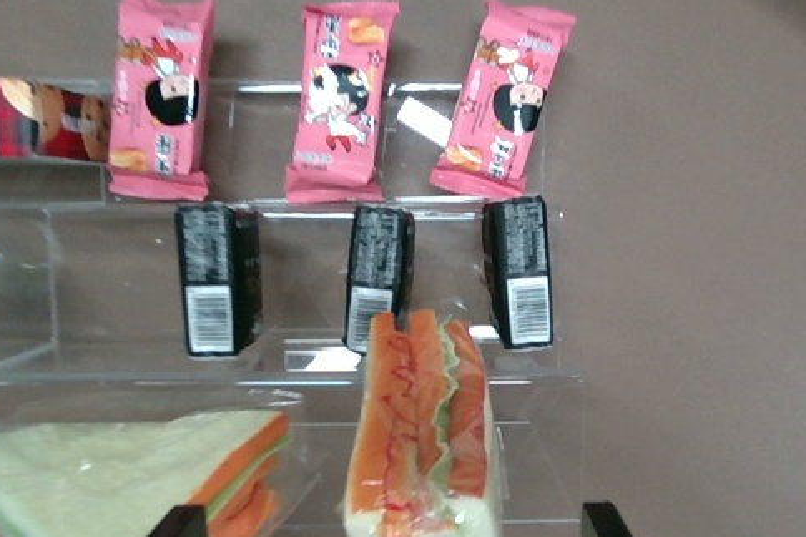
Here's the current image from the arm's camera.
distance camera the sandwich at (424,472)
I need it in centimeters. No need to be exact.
I'd say 21 centimeters.
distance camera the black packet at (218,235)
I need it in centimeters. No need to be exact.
I'd say 30 centimeters.
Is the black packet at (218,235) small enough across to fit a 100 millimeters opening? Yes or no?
yes
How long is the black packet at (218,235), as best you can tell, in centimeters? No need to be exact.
Best guess, 7 centimeters.
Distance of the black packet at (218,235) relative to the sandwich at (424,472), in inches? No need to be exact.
Just about 6 inches.
